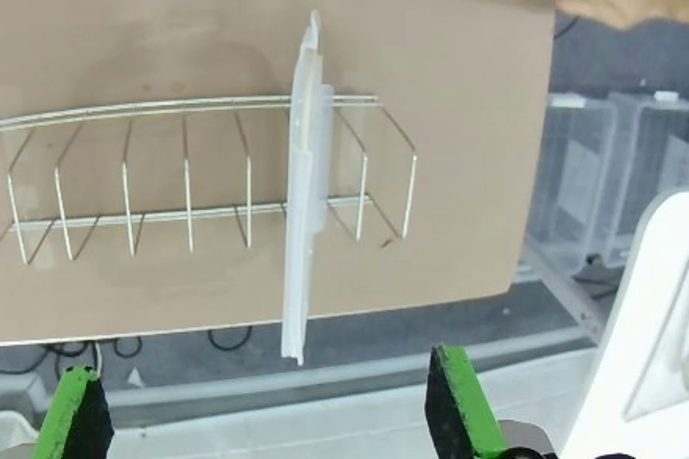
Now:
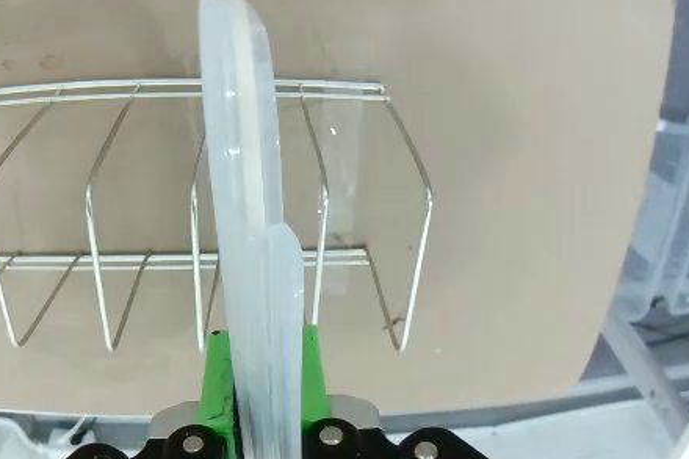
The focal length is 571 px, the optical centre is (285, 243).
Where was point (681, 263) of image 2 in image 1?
[611, 223]
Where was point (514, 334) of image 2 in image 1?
[463, 246]
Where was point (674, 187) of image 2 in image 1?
[598, 156]
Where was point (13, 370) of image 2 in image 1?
[130, 299]
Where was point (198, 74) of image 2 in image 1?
[270, 94]
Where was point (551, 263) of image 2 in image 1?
[482, 198]
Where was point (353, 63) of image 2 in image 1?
[359, 84]
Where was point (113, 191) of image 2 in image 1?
[215, 166]
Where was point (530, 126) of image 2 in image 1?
[462, 115]
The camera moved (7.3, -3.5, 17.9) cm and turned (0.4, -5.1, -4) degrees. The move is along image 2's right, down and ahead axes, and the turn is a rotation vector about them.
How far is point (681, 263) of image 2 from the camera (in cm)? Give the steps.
Same point in image 1: (611, 223)
Lens distortion: too large to triangulate
Depth by eye ≈ 121.6 cm
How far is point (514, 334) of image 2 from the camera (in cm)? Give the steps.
Same point in image 1: (463, 246)
Lens distortion: too large to triangulate
Depth by eye ≈ 31.7 cm
